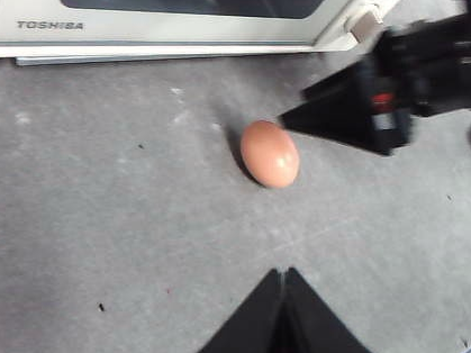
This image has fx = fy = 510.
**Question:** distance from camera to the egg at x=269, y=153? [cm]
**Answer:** 40.4 cm

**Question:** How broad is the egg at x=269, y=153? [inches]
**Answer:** 1.7 in

